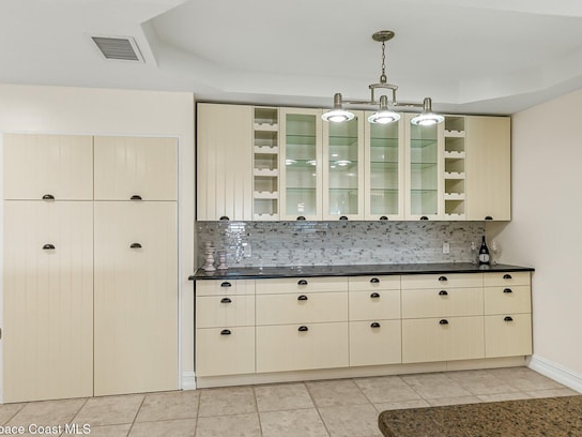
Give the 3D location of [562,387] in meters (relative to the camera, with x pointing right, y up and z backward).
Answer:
(2.34, -1.46, -3.33)

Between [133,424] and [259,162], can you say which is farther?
[259,162]

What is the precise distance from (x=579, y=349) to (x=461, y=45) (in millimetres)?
2688

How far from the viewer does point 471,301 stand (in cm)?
367

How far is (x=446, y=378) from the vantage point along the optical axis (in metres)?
3.53

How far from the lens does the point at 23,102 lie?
311 centimetres

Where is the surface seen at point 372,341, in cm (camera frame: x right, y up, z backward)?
(75, -112, -350)

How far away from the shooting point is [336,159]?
3.82 m

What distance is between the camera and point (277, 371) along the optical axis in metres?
3.35

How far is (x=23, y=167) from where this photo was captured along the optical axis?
10.1 ft

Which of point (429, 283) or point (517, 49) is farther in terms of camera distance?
point (429, 283)

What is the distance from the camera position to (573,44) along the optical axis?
285cm

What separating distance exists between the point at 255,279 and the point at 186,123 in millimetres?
1467

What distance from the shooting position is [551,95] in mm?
3426

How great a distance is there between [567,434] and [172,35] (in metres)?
2.90

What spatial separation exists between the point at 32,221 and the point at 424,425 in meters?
3.30

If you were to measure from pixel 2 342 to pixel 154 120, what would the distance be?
216cm

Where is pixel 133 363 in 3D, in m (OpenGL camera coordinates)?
(-1.32, -1.21, -3.20)

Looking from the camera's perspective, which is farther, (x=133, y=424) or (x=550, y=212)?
(x=550, y=212)

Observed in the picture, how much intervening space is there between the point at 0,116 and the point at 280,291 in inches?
106

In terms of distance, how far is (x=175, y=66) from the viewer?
2.88 metres
